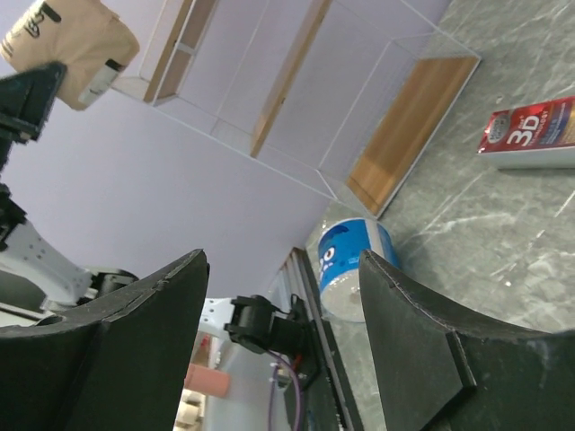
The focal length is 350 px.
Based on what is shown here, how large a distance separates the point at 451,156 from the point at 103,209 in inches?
29.51

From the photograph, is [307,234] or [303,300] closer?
[303,300]

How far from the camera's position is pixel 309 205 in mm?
873

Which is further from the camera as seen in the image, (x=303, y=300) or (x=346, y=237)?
(x=303, y=300)

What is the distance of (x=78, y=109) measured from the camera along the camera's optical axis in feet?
1.463

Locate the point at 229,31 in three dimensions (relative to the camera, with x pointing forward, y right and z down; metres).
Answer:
(0.656, -0.121, -0.341)

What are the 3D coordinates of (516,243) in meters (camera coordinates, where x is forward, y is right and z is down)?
(0.357, 0.227, 0.031)

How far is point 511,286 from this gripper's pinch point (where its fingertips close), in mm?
296

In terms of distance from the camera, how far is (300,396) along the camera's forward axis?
57.4cm

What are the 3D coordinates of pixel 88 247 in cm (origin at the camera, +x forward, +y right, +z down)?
(86.2, -50.7, 8.3)

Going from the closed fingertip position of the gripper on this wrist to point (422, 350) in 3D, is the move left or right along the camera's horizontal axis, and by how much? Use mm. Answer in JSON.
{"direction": "right", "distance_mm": 32}

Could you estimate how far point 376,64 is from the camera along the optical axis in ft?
2.361

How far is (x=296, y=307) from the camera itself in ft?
2.429

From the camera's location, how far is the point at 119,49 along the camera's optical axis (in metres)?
0.423

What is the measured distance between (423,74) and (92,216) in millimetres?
790

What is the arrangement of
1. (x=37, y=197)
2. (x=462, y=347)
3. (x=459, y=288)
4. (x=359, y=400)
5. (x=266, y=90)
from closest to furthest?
(x=462, y=347), (x=459, y=288), (x=359, y=400), (x=266, y=90), (x=37, y=197)

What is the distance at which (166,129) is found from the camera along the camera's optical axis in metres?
0.761

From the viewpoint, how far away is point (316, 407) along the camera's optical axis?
1.795 ft

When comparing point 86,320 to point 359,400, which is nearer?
point 86,320

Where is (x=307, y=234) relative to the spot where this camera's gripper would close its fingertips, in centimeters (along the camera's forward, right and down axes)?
(75.8, 4.0, 3.6)

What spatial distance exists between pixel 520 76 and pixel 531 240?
0.769ft

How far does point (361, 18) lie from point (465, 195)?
436 millimetres

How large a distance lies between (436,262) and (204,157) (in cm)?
55.1

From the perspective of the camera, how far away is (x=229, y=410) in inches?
34.09

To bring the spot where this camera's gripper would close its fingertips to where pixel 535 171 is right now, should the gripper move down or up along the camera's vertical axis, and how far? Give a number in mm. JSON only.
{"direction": "up", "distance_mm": 63}

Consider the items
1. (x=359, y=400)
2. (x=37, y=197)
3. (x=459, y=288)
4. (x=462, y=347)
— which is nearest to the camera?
(x=462, y=347)

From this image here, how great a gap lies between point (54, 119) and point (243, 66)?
0.417m
